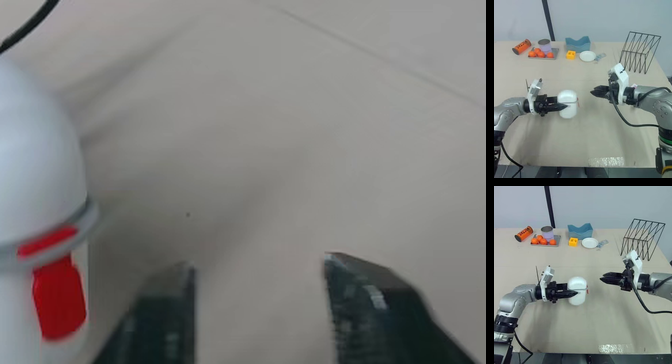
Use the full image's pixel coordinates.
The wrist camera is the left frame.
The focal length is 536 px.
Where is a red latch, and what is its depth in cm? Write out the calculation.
Location: (59, 295)
Endpoints: (34, 306), (84, 292)
Span in pixels = sqrt((84 - 34)^2 + (306 - 292)^2) = 52 px
Actual span: about 1.4 cm
Depth = focal length * actual span / span in pixels = 536 * 1.4 / 52 = 14.4 cm
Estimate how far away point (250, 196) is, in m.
0.276
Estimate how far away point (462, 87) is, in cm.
31.2
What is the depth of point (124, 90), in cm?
34.2
